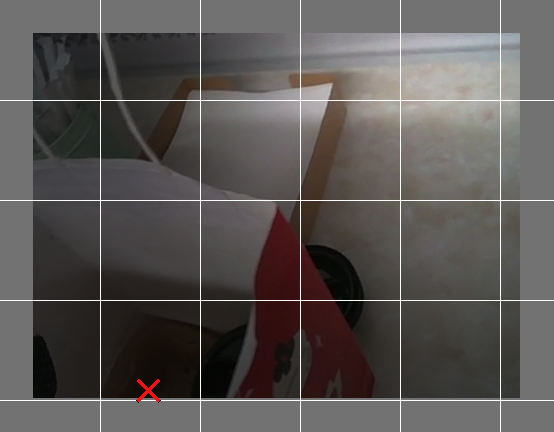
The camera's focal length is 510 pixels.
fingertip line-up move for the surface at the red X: 13 cm to the left; 30 cm down
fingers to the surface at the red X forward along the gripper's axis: 25 cm
